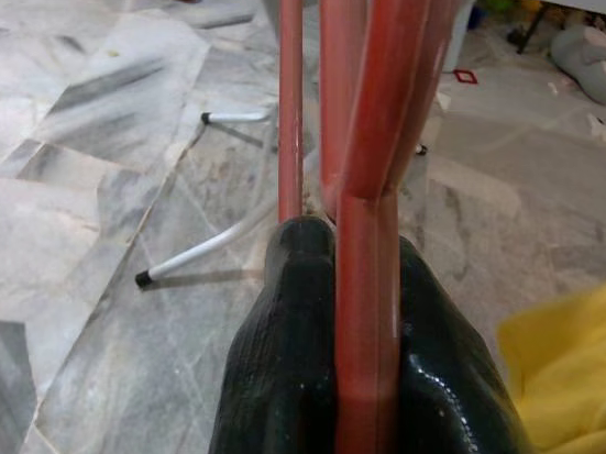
> Point (8, 187) is how far from the camera?
95.2 centimeters
> Give the depth of point (136, 129) relative to the camera.
110.7 centimeters
> Is point (33, 122) less than 200 centimeters out from the lens? Yes or no?
yes
> How far is point (486, 190) from me, looking through this camera?
115.6 centimeters
> What is the distance between the camera and point (415, 231)?
103.3 centimeters
